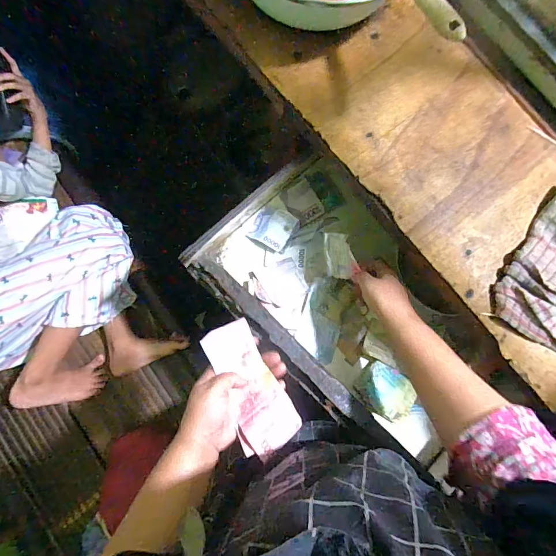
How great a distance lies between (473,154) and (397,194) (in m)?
0.11

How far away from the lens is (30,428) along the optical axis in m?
0.89

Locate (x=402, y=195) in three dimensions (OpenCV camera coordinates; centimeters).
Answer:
(15.0, -9.9, 44.3)

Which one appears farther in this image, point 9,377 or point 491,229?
point 9,377

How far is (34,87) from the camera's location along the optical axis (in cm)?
82.7

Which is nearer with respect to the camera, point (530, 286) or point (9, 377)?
point (530, 286)

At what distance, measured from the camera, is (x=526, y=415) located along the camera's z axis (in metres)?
0.34

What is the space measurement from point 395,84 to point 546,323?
0.34 m

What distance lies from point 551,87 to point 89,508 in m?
1.15

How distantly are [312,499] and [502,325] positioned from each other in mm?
312

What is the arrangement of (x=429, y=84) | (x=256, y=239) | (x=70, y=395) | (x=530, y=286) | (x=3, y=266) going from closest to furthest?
(x=530, y=286)
(x=429, y=84)
(x=256, y=239)
(x=3, y=266)
(x=70, y=395)

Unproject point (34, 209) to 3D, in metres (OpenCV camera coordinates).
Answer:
(-0.577, -0.163, 0.872)

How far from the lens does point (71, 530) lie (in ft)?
2.66

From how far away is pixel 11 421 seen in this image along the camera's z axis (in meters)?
0.88

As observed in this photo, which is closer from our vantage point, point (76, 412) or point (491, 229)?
point (491, 229)

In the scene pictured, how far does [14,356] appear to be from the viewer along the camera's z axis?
79.9 cm

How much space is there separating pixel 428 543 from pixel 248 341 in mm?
284

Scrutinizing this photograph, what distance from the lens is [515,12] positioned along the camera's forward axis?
1.417 ft

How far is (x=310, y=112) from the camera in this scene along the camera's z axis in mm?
451

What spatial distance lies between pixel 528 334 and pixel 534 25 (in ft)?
1.19

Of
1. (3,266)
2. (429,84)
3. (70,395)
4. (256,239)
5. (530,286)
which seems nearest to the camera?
(530,286)

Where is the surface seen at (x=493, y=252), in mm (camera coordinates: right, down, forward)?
(259, -30, 442)

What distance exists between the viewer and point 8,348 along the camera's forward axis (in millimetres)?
747
